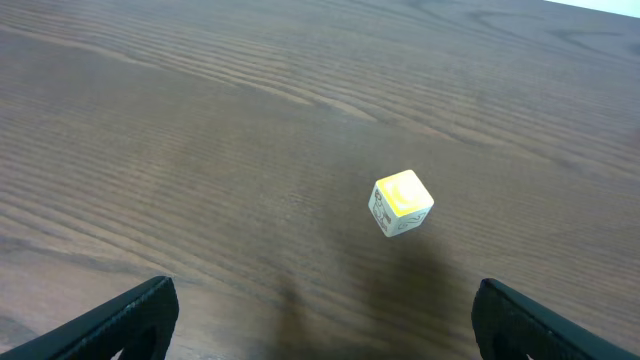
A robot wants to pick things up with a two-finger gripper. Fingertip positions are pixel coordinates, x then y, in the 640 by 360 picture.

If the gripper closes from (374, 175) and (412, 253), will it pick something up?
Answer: Yes

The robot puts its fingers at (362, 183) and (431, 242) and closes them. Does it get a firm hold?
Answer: Yes

